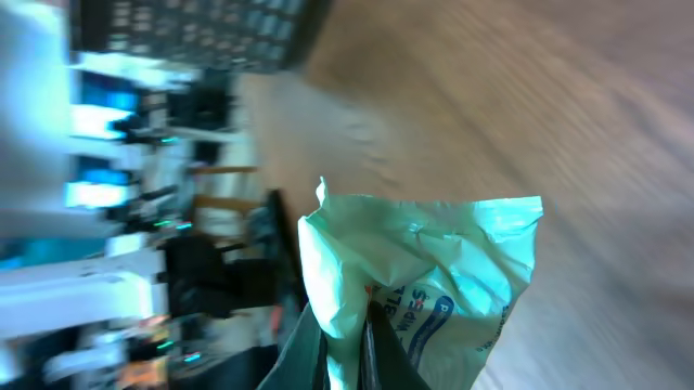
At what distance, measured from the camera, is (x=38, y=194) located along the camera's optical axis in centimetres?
235.7

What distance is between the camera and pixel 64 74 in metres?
2.343

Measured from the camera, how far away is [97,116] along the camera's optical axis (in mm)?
2255

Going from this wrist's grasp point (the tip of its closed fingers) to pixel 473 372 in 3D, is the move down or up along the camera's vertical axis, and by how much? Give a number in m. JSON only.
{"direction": "down", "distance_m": 0.019}

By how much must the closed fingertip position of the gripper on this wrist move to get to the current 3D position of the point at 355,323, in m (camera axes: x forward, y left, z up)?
(-0.020, -0.003, 0.007)

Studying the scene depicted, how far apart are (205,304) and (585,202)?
37.2cm

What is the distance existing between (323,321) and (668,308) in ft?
0.590

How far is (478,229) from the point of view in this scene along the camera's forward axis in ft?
0.328

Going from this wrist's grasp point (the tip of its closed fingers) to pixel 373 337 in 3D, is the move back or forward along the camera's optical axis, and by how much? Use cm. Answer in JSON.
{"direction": "back", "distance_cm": 2.2}

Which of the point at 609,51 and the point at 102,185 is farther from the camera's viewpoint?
the point at 102,185

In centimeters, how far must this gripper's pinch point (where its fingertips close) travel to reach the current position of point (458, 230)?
4.1

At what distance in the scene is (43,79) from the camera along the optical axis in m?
2.302

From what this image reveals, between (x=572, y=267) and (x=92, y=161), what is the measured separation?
286.3cm

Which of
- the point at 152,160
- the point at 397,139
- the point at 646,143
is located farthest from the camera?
the point at 152,160

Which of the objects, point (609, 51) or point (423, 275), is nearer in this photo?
point (423, 275)

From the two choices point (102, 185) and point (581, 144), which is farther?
point (102, 185)

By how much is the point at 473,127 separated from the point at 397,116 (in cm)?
9.1

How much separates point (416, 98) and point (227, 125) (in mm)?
2390

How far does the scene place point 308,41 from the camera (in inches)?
19.71

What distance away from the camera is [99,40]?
0.375m

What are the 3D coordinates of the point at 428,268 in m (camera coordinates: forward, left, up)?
(0.095, -0.023, -0.020)

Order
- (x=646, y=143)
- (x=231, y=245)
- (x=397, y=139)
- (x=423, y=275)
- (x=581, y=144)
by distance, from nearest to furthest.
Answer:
(x=423, y=275), (x=646, y=143), (x=581, y=144), (x=397, y=139), (x=231, y=245)

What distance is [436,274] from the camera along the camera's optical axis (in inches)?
3.76

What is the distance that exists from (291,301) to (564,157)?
33.1 cm

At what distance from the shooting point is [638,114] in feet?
0.585

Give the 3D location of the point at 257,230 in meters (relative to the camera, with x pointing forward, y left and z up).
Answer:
(0.500, 0.122, -0.052)

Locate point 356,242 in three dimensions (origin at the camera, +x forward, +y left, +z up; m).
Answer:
(0.089, -0.003, -0.012)
